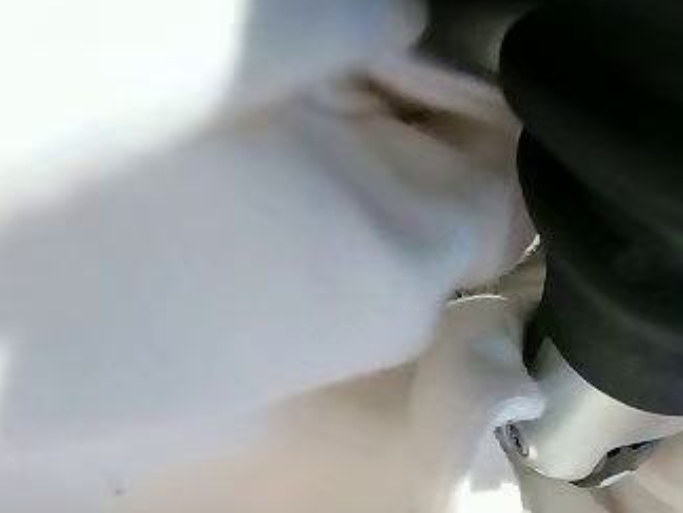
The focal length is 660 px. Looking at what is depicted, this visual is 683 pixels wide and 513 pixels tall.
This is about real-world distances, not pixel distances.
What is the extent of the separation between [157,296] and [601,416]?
56 millimetres

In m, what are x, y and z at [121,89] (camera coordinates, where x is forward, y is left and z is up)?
(0.074, 0.023, 0.017)

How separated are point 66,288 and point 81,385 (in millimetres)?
11

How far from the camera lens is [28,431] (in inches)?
3.16

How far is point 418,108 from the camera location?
0.082m

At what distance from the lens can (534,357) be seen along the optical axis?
8.1 centimetres

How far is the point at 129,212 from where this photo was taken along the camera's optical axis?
7.4 centimetres

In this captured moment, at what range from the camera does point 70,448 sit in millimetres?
86

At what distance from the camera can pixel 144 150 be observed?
74 millimetres

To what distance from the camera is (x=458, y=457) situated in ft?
0.248

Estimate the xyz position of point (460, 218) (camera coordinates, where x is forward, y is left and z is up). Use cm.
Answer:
(7.9, -1.4, 0.4)

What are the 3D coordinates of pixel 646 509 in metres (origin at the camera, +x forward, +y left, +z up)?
(0.091, -0.045, -0.037)

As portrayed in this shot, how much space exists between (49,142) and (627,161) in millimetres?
57

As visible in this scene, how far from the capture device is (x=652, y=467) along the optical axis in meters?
0.089

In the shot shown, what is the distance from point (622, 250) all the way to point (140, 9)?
56mm

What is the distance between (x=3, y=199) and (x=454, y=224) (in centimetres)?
5.0

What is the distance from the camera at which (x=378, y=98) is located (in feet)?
0.267
